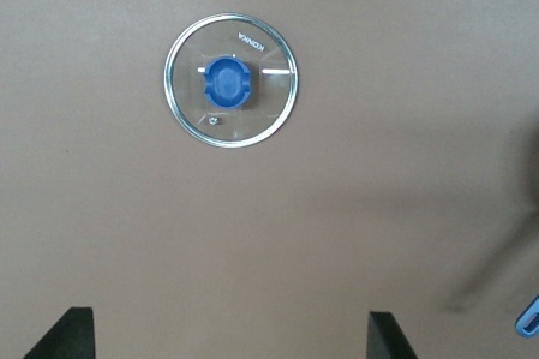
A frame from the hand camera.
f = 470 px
The width of the lid @ [231, 67] is 6.8 inches.
The z-distance from the camera to the lid @ [231, 67] is 21.6 inches.
